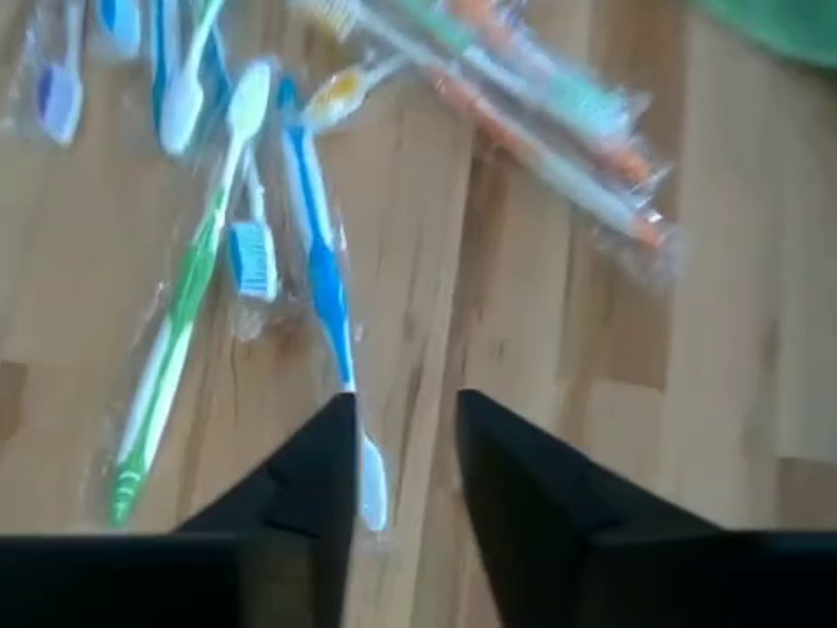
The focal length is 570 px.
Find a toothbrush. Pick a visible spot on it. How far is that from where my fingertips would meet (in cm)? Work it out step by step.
Where the fingertips would meet: pixel (416, 409), depth ~ 10.9 cm
Toothbrush: pixel (159, 382), depth ~ 21.8 cm
Ahead = object depth - fingertip depth = 21.8 - 10.9 = 10.9 cm
Right of the fingertips ~ -8.9 cm
Down from the fingertips ~ 0.8 cm
Distance = sqrt(ahead**2 + right**2 + down**2) = sqrt(10.9**2 + (-8.9)**2 + 0.8**2) = 14.1 cm
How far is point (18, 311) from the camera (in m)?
0.227
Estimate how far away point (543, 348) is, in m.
0.223
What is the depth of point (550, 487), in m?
0.067
